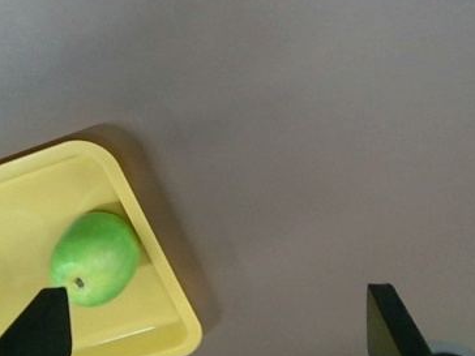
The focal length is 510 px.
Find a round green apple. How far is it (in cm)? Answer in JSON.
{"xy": [94, 262], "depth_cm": 44.2}
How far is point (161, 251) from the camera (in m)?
0.483
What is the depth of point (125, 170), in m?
0.486
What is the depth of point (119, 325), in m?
0.550
